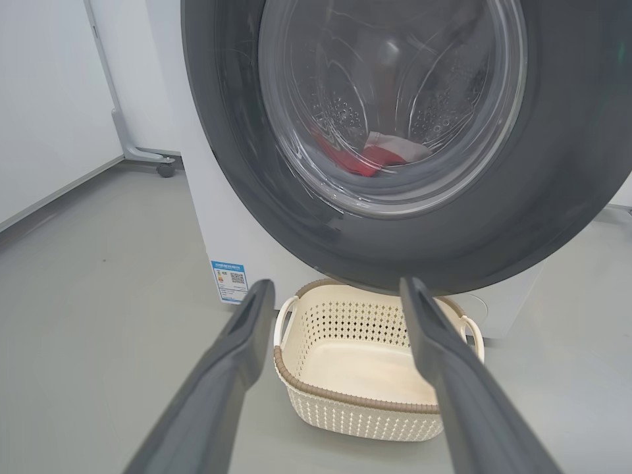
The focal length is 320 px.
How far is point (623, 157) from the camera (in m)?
0.238
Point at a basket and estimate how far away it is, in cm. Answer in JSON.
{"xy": [357, 334], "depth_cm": 62.1}
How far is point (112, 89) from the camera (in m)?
1.111
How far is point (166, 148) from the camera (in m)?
1.246
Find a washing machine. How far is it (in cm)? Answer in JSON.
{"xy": [415, 132], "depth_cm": 50.0}
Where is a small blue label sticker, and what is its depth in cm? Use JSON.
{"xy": [231, 282], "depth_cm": 64.5}
